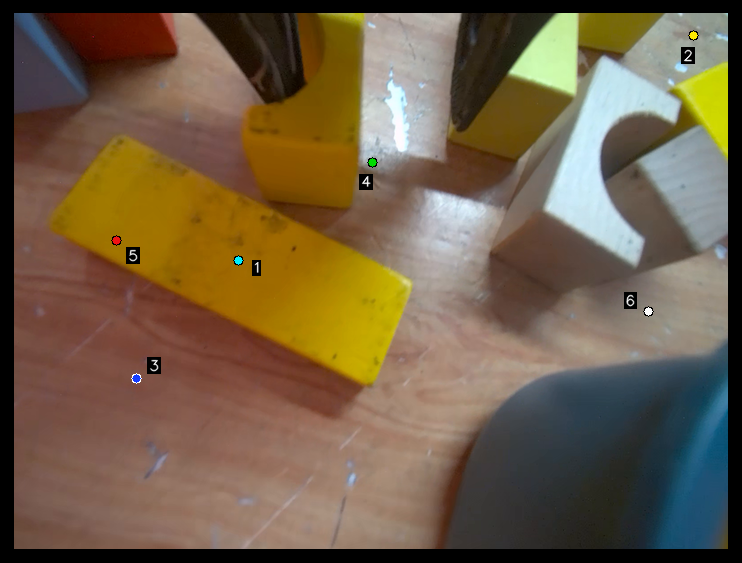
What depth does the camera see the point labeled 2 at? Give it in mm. 153 mm.
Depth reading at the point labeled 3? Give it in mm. 82 mm.
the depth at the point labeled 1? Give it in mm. 79 mm.
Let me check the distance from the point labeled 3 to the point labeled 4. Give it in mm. 95 mm.
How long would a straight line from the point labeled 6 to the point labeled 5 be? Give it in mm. 173 mm.
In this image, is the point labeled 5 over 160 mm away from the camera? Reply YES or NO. NO.
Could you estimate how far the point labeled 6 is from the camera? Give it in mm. 112 mm.
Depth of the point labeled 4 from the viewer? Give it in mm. 109 mm.
